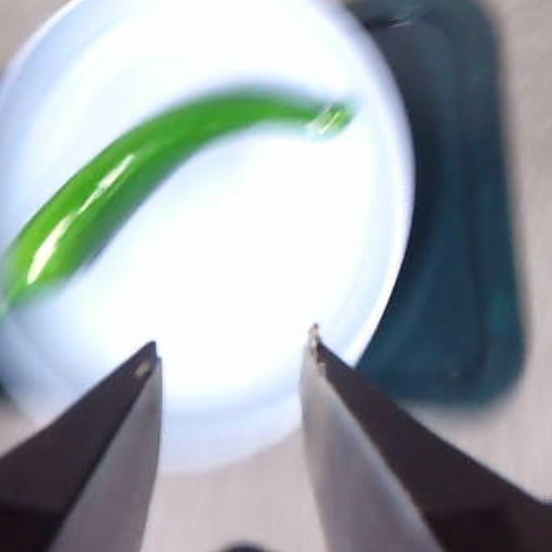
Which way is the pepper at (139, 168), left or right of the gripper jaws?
left

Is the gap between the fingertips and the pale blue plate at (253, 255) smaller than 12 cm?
no

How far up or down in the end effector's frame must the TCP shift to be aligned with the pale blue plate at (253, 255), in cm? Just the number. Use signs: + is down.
4.5

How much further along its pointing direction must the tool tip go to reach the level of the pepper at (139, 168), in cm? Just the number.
16.0

